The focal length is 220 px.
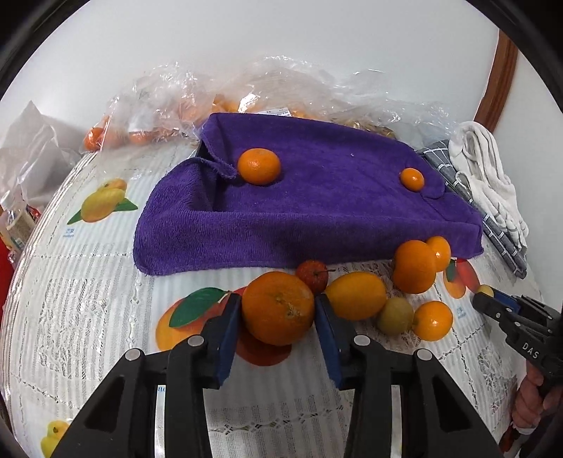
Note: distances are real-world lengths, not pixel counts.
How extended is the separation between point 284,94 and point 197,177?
9.25 inches

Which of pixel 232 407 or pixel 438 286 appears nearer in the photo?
pixel 232 407

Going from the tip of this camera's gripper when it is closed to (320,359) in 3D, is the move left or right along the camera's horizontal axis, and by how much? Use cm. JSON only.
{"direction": "right", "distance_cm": 2.6}

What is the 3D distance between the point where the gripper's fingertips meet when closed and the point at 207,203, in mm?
84

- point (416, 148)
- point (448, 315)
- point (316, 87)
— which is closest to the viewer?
point (448, 315)

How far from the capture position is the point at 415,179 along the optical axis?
0.243 m

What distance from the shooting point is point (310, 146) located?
11.04 inches

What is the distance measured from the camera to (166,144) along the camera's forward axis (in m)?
0.242

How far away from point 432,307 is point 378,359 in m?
0.094

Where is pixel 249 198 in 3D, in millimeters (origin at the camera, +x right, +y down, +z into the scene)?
(-26, -40, 187)

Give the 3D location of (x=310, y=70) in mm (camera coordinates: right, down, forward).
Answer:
(54, -287, 271)

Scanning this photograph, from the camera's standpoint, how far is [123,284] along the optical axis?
0.400ft

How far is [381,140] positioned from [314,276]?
292mm

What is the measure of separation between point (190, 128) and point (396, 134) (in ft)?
1.208

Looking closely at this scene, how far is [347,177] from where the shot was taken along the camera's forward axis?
0.242 m

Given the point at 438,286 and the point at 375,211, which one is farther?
the point at 375,211

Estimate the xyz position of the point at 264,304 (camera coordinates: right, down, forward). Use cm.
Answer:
(-0.7, 3.0, 10.3)

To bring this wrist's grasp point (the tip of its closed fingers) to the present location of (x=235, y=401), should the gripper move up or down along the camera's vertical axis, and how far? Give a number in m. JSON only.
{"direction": "down", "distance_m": 0.050}

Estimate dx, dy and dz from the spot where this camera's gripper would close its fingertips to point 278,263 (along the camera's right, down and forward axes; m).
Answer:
(0.000, -0.021, 0.019)

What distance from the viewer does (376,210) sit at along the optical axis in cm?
20.9

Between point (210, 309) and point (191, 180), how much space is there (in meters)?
0.089

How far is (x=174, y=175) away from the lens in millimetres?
142

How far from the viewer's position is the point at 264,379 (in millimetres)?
104

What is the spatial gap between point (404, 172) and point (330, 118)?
14.8cm

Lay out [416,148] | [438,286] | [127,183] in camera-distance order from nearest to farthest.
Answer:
[438,286] < [127,183] < [416,148]

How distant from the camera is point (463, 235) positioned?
7.09 inches

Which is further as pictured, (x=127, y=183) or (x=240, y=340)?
(x=127, y=183)
